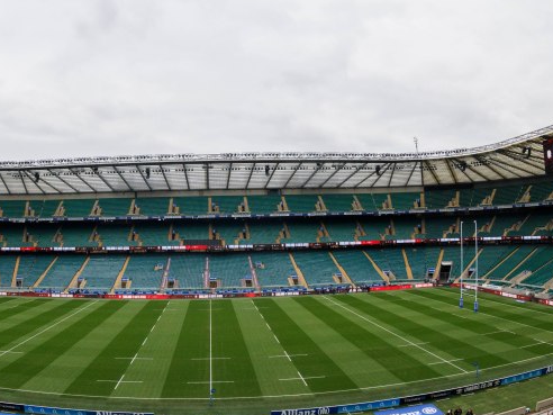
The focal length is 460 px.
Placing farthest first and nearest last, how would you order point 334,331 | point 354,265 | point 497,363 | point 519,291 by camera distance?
point 354,265
point 519,291
point 334,331
point 497,363

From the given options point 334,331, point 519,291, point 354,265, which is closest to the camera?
point 334,331

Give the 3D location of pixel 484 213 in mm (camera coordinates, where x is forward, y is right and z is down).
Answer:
(70884, 28882, 833)

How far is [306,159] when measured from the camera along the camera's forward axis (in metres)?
59.6

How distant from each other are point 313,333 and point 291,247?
32.9m

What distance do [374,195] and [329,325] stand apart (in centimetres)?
4158

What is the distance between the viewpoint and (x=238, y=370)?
26.7 meters

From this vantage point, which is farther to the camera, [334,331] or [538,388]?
[334,331]

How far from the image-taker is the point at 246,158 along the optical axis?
58.2 metres

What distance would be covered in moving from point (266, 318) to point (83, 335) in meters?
15.6

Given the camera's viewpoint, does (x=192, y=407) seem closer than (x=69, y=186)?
Yes

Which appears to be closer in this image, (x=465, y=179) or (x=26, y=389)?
(x=26, y=389)

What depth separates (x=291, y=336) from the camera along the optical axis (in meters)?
34.1

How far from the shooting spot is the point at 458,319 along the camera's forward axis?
39350 mm

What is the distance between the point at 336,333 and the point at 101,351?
16974 millimetres

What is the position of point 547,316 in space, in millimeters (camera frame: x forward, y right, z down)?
(40961, 21392, 8868)

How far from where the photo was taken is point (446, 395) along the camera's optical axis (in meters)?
23.5

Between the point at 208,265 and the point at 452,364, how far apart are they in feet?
129

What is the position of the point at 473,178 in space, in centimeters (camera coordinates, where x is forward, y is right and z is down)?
(7210, 2787, -425)

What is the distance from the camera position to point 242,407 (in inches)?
864

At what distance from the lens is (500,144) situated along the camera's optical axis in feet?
183

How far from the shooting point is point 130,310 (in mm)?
43498

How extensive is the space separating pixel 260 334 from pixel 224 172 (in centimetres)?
3413
